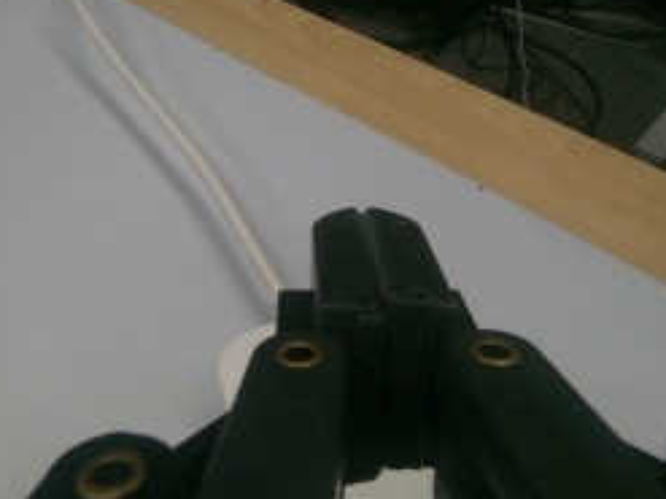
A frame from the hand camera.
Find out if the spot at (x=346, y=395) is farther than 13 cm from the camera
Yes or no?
no
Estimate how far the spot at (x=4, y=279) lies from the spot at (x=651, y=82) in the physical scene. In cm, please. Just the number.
171
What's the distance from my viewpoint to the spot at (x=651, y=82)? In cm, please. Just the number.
157
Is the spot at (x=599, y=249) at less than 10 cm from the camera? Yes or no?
no
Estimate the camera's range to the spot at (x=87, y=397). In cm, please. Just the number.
23
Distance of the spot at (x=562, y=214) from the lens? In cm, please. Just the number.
32
